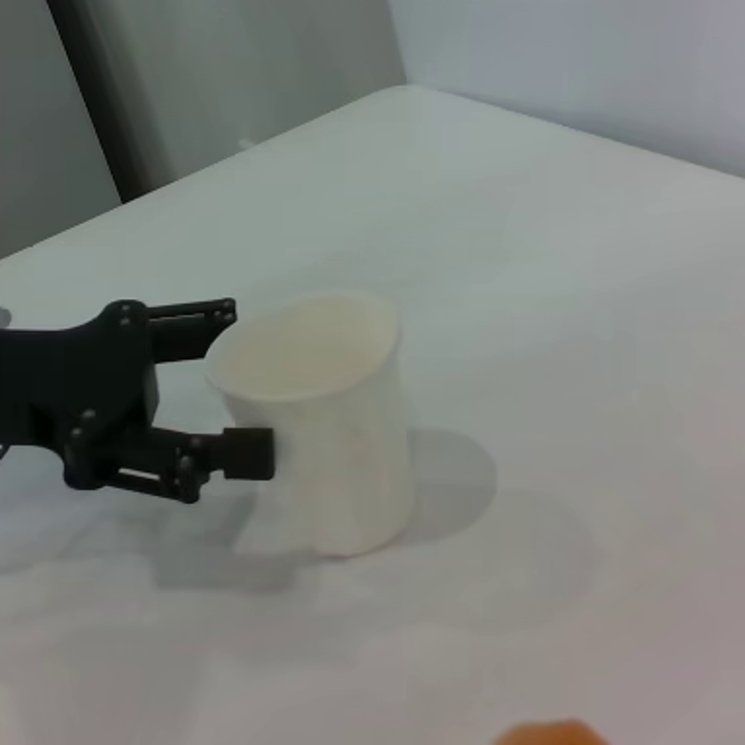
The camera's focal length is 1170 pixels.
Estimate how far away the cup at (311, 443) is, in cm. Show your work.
Actual size ≈ 9.9 cm
Endpoints: (298, 302), (322, 556)
Size in pixels = √((322 − 298)² + (556 − 302)²) = 255 px
Depth = focal length × actual size ÷ size in pixels = 1170 × 9.9 ÷ 255 = 45.4 cm
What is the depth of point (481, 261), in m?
0.62
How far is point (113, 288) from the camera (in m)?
0.72
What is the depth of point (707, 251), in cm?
57.6
